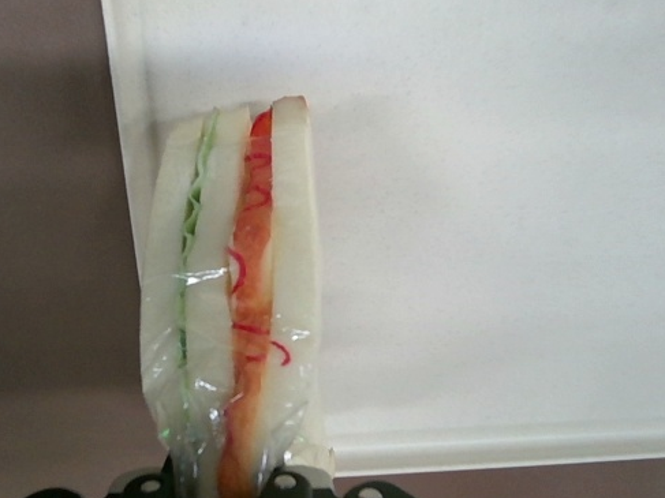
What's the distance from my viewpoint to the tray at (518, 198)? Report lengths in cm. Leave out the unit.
24.0
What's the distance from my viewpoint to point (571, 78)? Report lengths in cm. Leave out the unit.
22.2
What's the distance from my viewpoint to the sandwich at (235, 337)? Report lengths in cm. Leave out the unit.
12.5
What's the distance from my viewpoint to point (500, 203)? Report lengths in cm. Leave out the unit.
24.0
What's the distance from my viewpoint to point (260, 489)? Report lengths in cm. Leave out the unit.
11.6
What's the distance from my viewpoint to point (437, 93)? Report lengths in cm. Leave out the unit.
21.7
